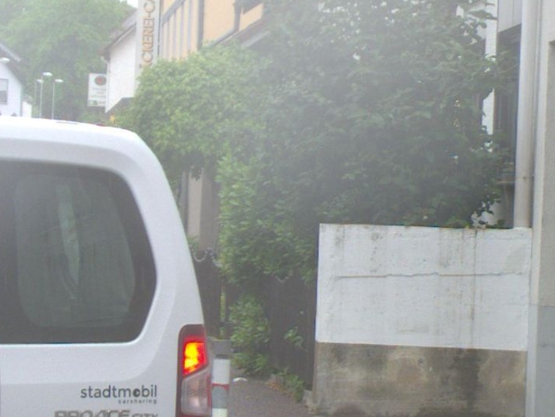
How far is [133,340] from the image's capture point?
770 cm

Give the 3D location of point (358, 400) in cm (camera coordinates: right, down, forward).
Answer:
(58, 134, 1869)

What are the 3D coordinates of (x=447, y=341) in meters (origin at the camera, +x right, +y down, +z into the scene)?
(1.20, 0.93, 18.72)

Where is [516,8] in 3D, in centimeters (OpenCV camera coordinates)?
(196, -162, 2173)

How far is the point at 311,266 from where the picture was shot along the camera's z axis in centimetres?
2150

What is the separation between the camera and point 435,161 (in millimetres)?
19002

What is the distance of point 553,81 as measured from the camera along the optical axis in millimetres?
18861

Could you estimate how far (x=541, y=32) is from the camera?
20333 mm

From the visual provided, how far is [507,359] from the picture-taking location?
18731 millimetres

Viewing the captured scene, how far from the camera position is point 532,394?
18.7 m

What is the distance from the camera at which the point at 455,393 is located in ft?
61.4

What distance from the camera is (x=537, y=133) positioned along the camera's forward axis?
1873cm
